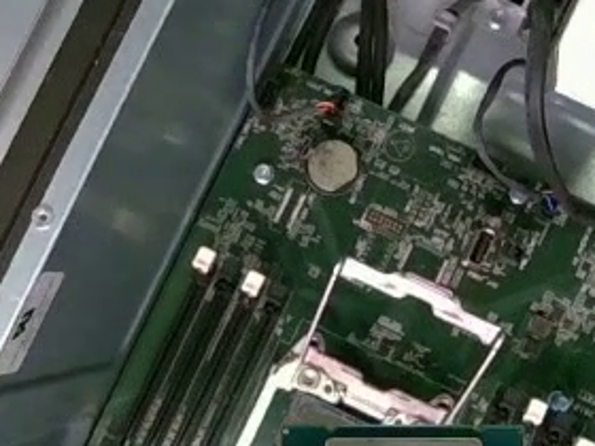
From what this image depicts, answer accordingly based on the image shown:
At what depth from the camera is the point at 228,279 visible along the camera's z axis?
1.064 ft

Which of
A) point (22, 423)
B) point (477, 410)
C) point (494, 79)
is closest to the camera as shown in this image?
point (22, 423)

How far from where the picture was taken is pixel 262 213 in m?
0.334

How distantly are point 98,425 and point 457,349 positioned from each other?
143mm

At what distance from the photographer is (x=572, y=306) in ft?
1.048

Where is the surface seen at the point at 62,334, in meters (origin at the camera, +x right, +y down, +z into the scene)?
(-0.070, 0.033, 0.256)

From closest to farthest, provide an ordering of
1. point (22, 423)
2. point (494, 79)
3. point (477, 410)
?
point (22, 423) → point (477, 410) → point (494, 79)

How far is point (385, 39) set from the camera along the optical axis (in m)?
0.345

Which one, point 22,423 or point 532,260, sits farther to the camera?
point 532,260

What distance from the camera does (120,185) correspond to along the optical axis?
0.786 feet

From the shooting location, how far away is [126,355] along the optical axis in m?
0.334

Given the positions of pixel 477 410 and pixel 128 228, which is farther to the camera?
pixel 477 410

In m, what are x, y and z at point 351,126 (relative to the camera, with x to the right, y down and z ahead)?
(0.022, -0.038, 0.334)

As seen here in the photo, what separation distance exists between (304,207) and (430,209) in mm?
49

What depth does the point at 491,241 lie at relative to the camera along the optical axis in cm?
31.5

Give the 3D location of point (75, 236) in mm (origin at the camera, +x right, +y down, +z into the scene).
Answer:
(-59, 4, 227)

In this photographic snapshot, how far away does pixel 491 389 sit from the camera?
31.9 centimetres

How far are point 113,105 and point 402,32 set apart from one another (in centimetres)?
19.1

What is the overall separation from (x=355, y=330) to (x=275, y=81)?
0.103 meters

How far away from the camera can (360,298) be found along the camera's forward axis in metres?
0.328

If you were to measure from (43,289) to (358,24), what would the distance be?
186 mm

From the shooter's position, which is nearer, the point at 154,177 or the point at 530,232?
the point at 154,177

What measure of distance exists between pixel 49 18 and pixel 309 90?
0.125m
